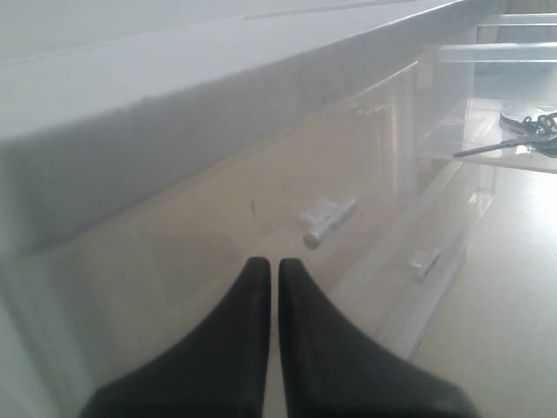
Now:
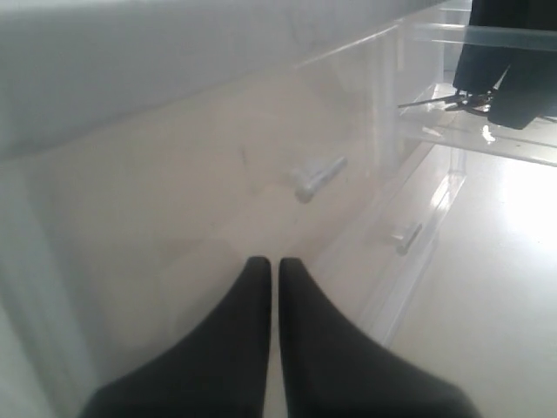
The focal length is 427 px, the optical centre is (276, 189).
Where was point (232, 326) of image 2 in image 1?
on the gripper
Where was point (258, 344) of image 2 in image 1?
on the gripper
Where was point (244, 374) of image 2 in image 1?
on the gripper
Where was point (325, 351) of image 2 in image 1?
on the gripper
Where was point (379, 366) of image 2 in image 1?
on the gripper
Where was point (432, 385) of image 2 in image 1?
on the gripper
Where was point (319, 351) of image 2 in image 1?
on the gripper
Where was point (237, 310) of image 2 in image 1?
on the gripper
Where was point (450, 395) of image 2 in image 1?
on the gripper
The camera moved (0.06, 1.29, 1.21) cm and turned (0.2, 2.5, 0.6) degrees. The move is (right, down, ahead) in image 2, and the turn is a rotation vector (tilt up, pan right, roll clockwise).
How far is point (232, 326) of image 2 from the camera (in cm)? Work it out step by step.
Match in image 1: it moves with the camera, so can't triangulate
Depth ≈ 7.9 cm
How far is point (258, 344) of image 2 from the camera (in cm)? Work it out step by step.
Match in image 1: it moves with the camera, so can't triangulate
Depth ≈ 7.2 cm
